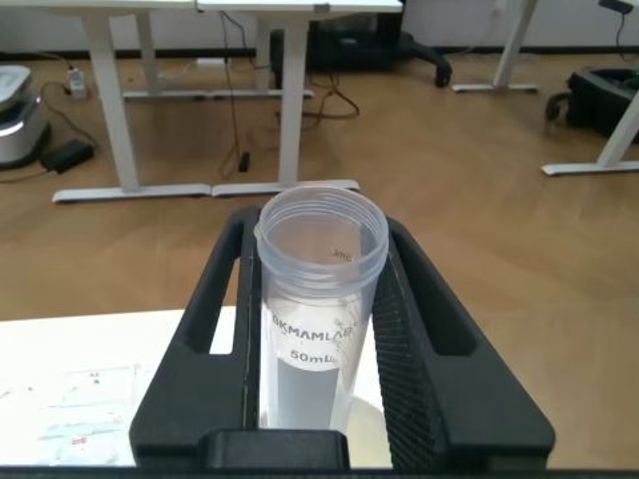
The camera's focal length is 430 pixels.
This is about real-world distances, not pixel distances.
I want to know how far the point at (603, 246) is from the point at (358, 148).
about 105 centimeters
what is distance of the point at (410, 204) to the camera
about 176 centimeters
Quick check: how far is the point at (441, 63) from the point at (396, 60)?
about 31 centimeters
How far is the point at (63, 249) from me, looking through this camera?
about 137 centimeters
